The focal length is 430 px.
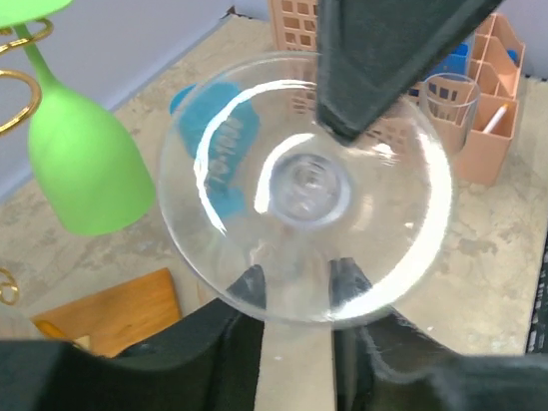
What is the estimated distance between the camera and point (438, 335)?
44.2 centimetres

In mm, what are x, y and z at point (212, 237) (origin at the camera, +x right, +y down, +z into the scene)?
(-12, 7, 91)

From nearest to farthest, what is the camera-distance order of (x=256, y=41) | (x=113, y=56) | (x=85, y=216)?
(x=85, y=216)
(x=113, y=56)
(x=256, y=41)

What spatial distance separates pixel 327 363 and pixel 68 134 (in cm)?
31.7

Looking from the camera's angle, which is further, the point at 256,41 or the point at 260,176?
the point at 256,41

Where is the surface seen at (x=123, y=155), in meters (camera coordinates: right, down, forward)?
(-0.116, -0.039, 0.350)

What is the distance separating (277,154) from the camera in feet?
0.33

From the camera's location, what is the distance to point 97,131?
0.33 m

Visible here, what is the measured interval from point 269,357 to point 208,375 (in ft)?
1.33

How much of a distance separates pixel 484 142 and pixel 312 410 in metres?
0.37

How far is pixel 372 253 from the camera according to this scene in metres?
0.09

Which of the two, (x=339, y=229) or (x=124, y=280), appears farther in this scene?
(x=124, y=280)

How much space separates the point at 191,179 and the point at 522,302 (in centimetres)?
47.7

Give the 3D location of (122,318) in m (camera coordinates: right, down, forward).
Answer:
(-0.161, 0.122, 0.488)

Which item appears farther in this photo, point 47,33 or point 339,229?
point 47,33

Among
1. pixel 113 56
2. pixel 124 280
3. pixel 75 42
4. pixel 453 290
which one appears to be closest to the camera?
pixel 453 290

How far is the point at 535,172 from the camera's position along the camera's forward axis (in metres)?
0.57

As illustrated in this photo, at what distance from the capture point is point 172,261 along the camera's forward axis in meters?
0.55

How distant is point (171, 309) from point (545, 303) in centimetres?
41.4

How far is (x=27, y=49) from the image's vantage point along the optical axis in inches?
11.71

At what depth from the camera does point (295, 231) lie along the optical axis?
0.09 metres

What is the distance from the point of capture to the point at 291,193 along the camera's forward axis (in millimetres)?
98

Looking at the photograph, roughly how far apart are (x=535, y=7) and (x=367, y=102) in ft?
2.52
